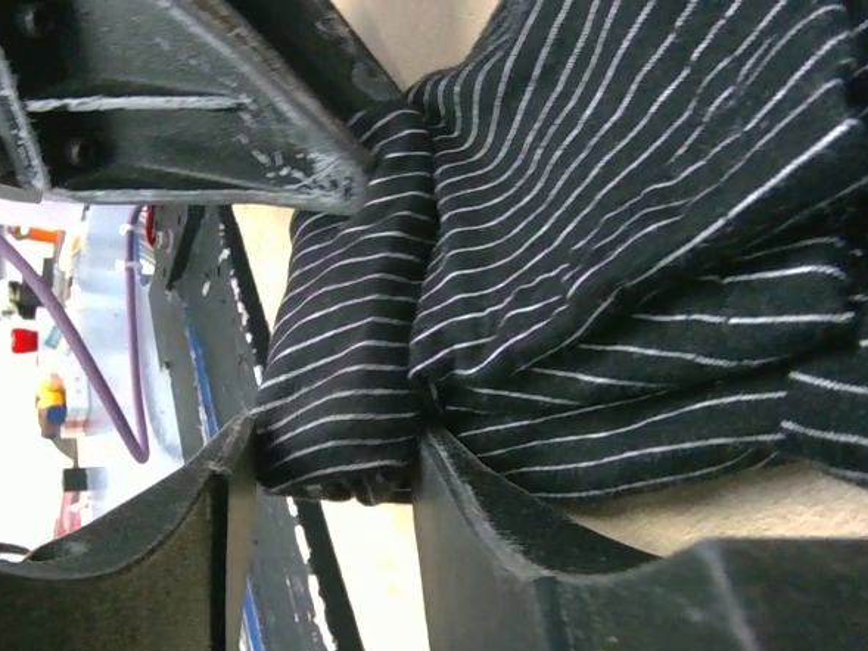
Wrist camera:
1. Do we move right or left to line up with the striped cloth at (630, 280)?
Right.
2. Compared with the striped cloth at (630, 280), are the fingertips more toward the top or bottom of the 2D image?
Bottom.
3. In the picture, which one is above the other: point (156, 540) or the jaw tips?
The jaw tips.
